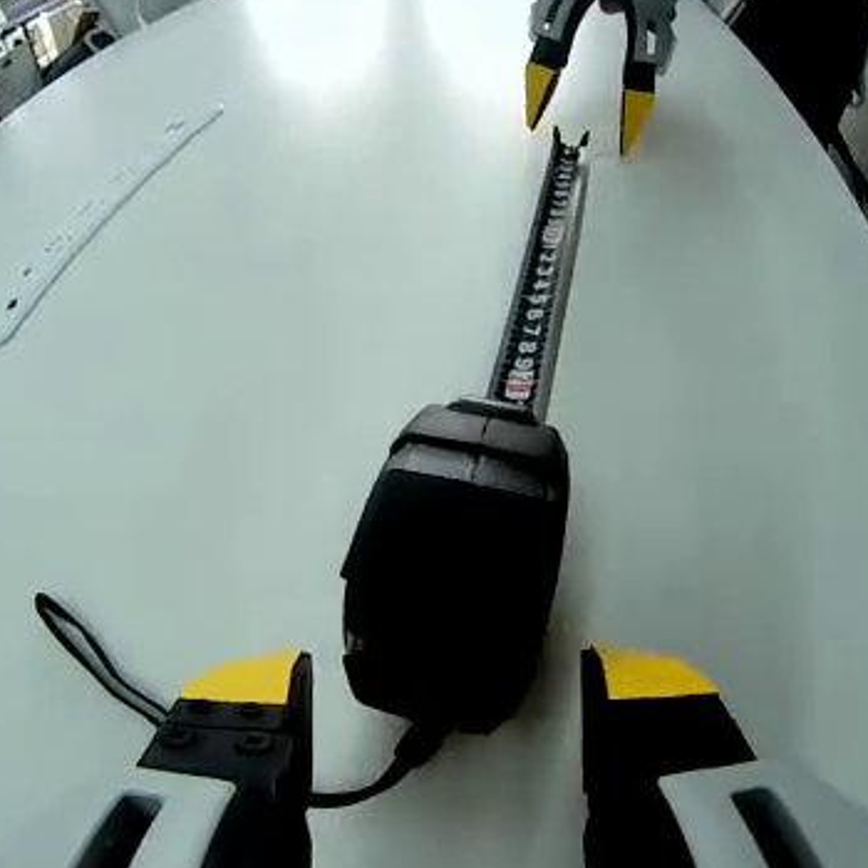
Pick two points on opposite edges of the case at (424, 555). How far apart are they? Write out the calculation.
Real size ≈ 4.2 cm
Edges: (352, 540), (555, 584)
Size in the image = √((555 - 352)² + (584 - 540)²) = 208 px
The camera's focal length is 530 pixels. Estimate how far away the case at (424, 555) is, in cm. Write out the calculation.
Depth = focal length × real size / size in the image = 530 × 4.2 / 208 = 10.7 cm
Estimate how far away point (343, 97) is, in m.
0.40
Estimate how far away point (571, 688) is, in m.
0.15
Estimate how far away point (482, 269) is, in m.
0.27
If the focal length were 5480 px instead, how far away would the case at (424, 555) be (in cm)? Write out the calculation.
Depth = focal length × real size / size in the image = 5480 × 4.2 / 208 = 110.7 cm
